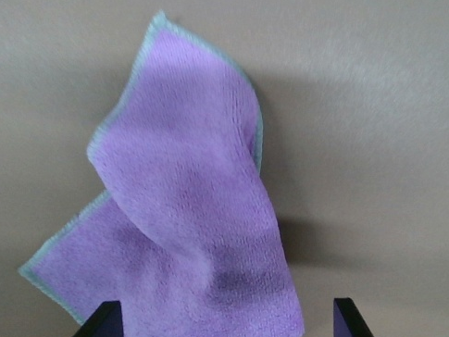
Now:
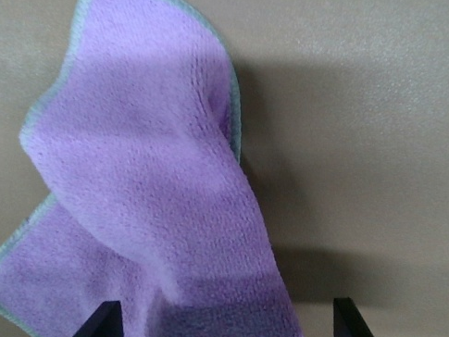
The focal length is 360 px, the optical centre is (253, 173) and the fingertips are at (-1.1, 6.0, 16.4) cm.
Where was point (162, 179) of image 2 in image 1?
[202, 189]
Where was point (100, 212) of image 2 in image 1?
[153, 213]
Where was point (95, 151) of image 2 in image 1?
[148, 164]
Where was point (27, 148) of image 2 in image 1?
[93, 159]
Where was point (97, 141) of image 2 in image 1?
[150, 157]
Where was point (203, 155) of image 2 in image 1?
[237, 174]
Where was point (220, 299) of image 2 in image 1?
[245, 282]
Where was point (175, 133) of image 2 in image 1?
[214, 156]
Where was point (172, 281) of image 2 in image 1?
[210, 267]
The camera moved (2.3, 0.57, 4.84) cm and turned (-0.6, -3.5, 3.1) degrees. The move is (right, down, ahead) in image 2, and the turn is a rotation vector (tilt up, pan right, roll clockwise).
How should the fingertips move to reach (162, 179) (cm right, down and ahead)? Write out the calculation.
In image 1: (202, 189)
Lens distortion: small
With the camera's turn undone = (202, 189) rotated by (0.6, 3.5, -3.1) degrees = (225, 187)
Shift in x = 225 − 162 = 63 px
Pixels from centre = 225 − 253 = -28 px
Depth = (focal length × move right − pixels from centre × move ahead) ÷ shift = (360 × 2.3 − (-28) × 4.84) ÷ 63 = (828 − (-135.52)) ÷ 63 = 963.52 ÷ 63 = 15.3 cm
Right of the camera = (x − centre x) × depth ÷ focal length = (162 − 253) × 15.3 ÷ 360 = -3.9 cm
Down from the camera = (y − centre y) × depth ÷ focal length = (179 − 173) × 15.3 ÷ 360 = 0.3 cm
From the fingertips = (right, down, depth) − fingertips = (-3.9, 0.3, 15.3) − (-1.1, 6.0, 16.4) = (-2.8, -5.7, -1.1) cm
Between the fingers? no
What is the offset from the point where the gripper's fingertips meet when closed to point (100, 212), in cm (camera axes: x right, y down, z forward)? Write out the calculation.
In image 1: (153, 213)
Lens distortion: small
With the camera's turn undone = (153, 213) rotated by (0.6, 3.5, -3.1) degrees = (179, 213)
Shift in x = 179 − 100 = 79 px
Pixels from centre = 179 − 253 = -74 px
Depth = (focal length × move right − pixels from centre × move ahead) ÷ shift = (360 × 2.3 − (-74) × 4.84) ÷ 79 = (828 − (-358.16)) ÷ 79 = 1186.16 ÷ 79 = 15.0 cm
Right of the camera = (x − centre x) × depth ÷ focal length = (100 − 253) × 15.0 ÷ 360 = -6.4 cm
Down from the camera = (y − centre y) × depth ÷ focal length = (212 − 173) × 15.0 ÷ 360 = 1.6 cm
From the fingertips = (right, down, depth) − fingertips = (-6.4, 1.6, 15.0) − (-1.1, 6.0, 16.4) = (-5.3, -4.4, -1.4) cm
Between the fingers? no
